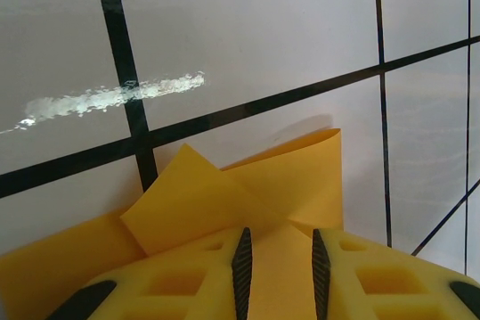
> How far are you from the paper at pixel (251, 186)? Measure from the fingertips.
about 17 millimetres
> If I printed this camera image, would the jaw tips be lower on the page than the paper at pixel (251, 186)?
yes
